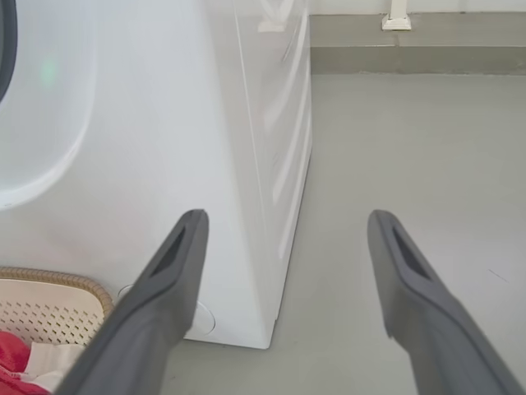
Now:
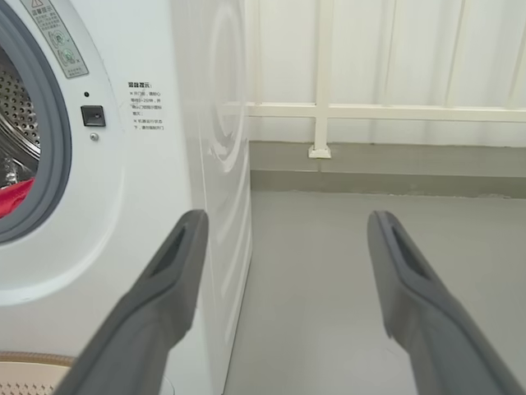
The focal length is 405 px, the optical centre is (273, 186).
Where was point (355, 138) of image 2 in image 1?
[441, 6]
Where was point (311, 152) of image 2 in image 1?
[386, 23]
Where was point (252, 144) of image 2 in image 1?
[311, 17]
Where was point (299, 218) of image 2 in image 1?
[369, 106]
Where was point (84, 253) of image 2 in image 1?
[66, 140]
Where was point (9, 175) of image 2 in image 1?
hidden
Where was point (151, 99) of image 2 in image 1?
out of view
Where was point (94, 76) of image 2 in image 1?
out of view
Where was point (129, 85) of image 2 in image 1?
out of view
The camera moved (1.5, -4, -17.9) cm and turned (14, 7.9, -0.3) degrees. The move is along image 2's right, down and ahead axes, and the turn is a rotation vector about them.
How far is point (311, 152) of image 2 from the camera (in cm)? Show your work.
In image 1: (386, 23)
Lens distortion: small
Corrected for the turn = (386, 23) rotated by (-14, -7.9, 0.3) degrees = (323, 133)
Disparity in y = 133 - 152 = -19 px
Pixels from centre = 133 - 186 = -53 px
Depth = (focal length · move down - pixels from centre · move ahead) / disparity = (405 · (-4) - (-53) · (-17.9)) / (-19) = (-1620 - 948.7) / (-19) = -2568.7 / (-19) = 135.2 cm
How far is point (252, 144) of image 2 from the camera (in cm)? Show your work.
In image 1: (311, 17)
Lens distortion: small
Corrected for the turn = (311, 17) rotated by (-14, -7.9, 0.3) degrees = (255, 125)
Disparity in y = 125 - 144 = -19 px
Pixels from centre = 125 - 186 = -61 px
Depth = (focal length · move down - pixels from centre · move ahead) / disparity = (405 · (-4) - (-61) · (-17.9)) / (-19) = (-1620 - 1091.9) / (-19) = -2711.9 / (-19) = 142.7 cm
